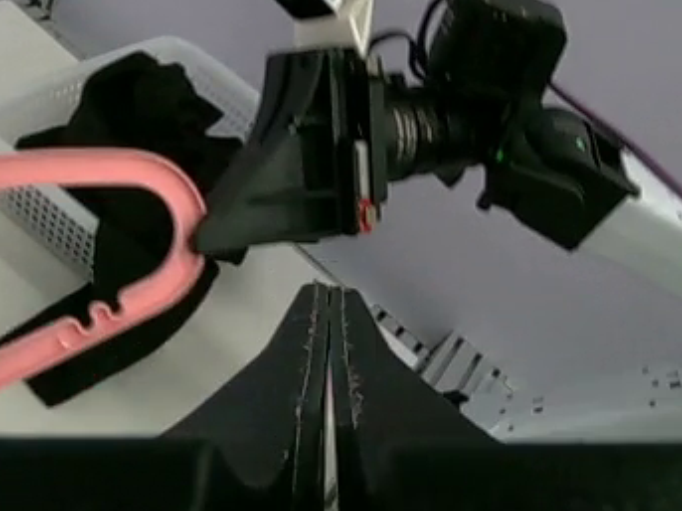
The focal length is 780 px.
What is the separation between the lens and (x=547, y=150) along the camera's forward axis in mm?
441

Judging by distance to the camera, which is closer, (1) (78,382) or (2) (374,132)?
(2) (374,132)

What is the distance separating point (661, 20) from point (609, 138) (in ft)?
1.103

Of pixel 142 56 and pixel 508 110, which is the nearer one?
pixel 508 110

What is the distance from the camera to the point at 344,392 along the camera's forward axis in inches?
3.70

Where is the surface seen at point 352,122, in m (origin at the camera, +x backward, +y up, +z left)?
(-0.411, 0.071, -0.007)

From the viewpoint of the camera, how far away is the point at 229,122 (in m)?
0.952

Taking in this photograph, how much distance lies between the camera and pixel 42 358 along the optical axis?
0.336 meters

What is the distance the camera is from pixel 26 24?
0.987 metres

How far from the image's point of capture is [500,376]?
3.233 feet

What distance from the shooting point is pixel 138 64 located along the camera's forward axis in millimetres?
773

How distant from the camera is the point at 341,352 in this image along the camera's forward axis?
0.107 m

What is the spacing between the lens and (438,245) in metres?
0.955

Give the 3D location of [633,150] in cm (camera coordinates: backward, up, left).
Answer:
(-49.8, 6.9, -19.0)

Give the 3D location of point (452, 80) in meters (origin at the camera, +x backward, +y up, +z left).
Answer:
(-0.428, 0.098, -0.062)

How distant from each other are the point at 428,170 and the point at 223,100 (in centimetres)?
54.6

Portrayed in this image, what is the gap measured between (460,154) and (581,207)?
3.06 inches

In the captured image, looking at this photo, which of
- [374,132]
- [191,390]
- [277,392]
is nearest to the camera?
[277,392]

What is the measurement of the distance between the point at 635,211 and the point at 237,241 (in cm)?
23.8

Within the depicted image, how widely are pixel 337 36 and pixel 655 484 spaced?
1.281 ft

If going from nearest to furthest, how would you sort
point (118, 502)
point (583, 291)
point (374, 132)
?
point (118, 502), point (374, 132), point (583, 291)

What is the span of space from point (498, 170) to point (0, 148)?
454 millimetres
